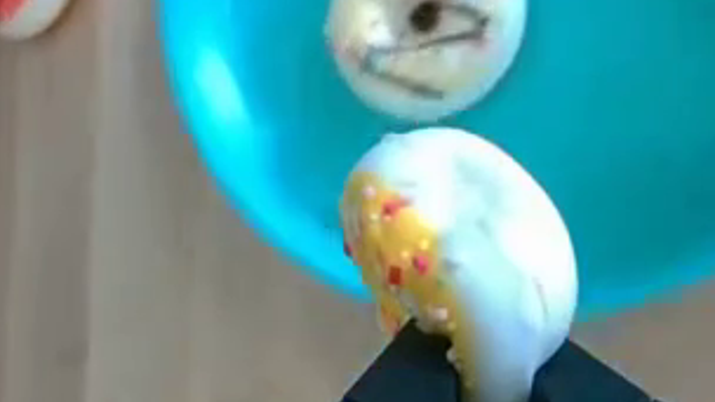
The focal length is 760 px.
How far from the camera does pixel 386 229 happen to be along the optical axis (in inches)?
3.39

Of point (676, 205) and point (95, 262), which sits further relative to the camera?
point (95, 262)

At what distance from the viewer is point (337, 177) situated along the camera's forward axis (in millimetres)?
194

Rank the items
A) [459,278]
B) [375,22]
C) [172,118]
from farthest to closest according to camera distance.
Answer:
1. [172,118]
2. [375,22]
3. [459,278]

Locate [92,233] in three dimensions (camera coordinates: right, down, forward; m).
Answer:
(-0.087, 0.011, 0.260)

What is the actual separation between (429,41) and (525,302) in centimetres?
10.5

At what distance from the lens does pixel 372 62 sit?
0.180 metres

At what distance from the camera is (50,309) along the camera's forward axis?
269 mm

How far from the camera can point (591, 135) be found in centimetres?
16.6

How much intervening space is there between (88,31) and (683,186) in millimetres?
206

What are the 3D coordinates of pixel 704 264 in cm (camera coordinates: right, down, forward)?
(6.1, 1.1, 13.1)

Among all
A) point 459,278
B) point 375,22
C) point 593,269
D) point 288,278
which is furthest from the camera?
point 288,278

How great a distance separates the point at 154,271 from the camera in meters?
0.243

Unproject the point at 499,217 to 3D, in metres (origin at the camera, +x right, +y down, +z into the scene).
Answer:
(0.016, 0.002, 0.083)

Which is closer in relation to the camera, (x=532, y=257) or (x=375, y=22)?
(x=532, y=257)

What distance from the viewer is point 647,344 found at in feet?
0.525

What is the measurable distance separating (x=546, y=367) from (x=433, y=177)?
0.080 feet

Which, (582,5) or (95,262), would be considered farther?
(95,262)

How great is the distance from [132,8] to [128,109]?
34mm

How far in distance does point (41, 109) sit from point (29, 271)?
0.189 feet

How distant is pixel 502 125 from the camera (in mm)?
178

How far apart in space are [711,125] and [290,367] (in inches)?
4.87

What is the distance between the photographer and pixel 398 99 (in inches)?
7.05
